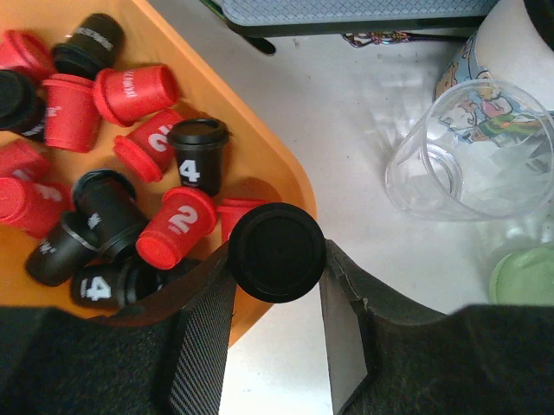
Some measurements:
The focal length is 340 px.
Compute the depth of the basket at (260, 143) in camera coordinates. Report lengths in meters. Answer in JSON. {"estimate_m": 0.178}
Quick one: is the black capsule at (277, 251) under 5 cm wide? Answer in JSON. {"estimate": true}
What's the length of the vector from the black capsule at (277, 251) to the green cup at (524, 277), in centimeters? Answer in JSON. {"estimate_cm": 17.2}
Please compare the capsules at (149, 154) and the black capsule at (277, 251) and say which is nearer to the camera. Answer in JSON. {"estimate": "black capsule"}
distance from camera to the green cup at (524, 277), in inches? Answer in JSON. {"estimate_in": 8.1}
